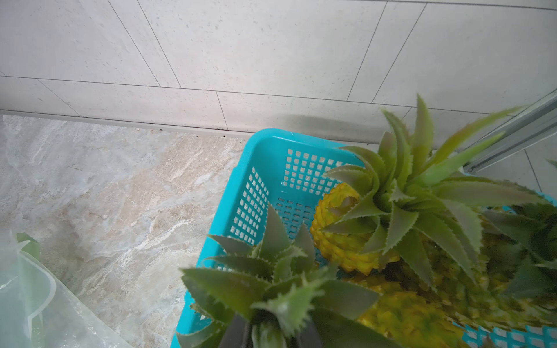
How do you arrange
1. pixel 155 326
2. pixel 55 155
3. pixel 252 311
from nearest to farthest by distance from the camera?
pixel 252 311 → pixel 155 326 → pixel 55 155

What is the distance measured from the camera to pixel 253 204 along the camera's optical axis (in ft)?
0.899

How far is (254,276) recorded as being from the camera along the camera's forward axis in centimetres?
8.1

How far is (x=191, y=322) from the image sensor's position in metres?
0.181

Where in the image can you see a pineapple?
(272, 283)

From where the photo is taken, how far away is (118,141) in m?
0.393

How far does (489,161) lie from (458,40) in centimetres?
22.6

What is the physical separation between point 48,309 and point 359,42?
0.542m

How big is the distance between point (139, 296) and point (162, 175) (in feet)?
0.609

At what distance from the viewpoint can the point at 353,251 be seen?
0.632 feet

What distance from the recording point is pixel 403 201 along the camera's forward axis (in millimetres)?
127

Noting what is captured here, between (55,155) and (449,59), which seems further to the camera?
(55,155)

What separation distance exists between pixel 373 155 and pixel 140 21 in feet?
0.993

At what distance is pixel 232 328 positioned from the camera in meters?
0.066

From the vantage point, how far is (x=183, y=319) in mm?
183

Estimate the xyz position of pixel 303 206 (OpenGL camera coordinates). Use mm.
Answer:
(55, -35, -327)

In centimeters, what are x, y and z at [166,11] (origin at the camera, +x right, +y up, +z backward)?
(-11.9, 18.6, -22.4)

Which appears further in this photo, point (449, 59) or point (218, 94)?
point (218, 94)
